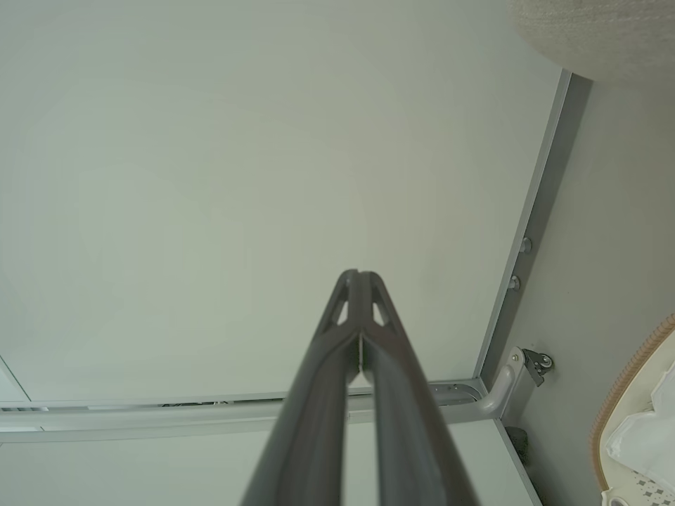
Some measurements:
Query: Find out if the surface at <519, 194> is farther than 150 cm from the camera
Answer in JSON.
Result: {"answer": false}
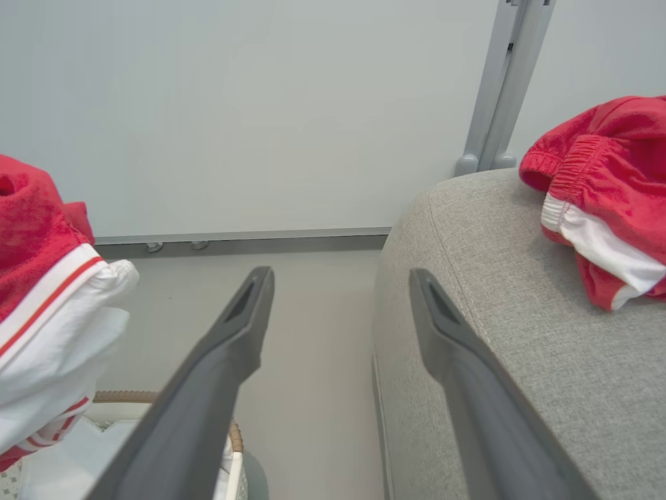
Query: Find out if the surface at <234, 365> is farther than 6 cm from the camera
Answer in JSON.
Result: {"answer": true}
